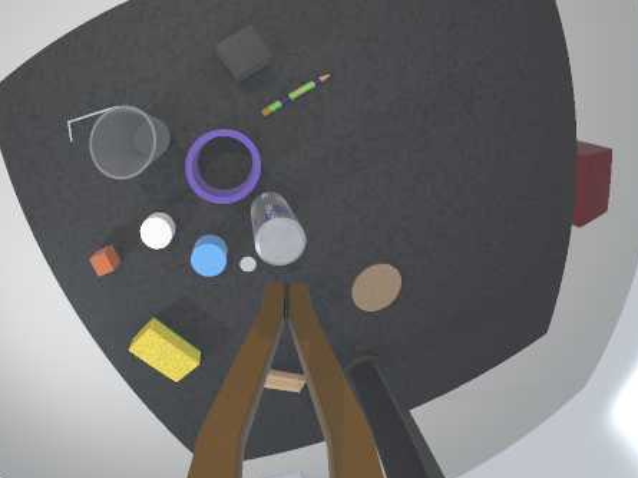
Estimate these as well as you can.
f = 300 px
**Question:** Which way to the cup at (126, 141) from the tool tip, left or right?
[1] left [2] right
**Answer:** 1

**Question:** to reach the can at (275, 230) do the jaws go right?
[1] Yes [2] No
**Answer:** 2

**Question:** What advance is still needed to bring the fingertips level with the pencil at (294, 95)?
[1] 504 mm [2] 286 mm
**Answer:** 2

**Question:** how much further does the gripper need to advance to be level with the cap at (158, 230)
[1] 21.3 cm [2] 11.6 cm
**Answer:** 1

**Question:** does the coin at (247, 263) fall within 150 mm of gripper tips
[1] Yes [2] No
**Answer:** 2

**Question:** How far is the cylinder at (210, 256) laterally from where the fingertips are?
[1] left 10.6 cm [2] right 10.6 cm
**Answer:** 1

